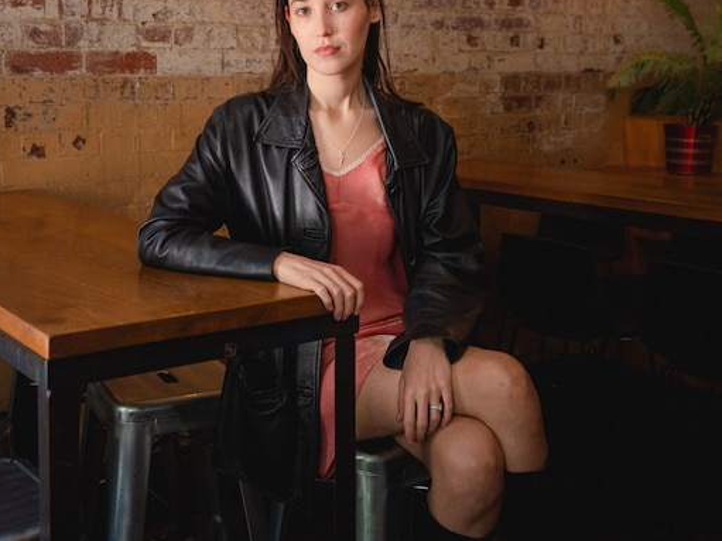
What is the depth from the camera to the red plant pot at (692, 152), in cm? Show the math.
Edge pixels: (689, 124), (689, 175)
Actual size across the line of sight: about 22.0 cm
Size in the image = 175 - 124 = 51 px
Focal length: about 1020 px
Depth = focal length * actual size / size in the image = 1020 * 22.0 / 51 = 440.0 cm
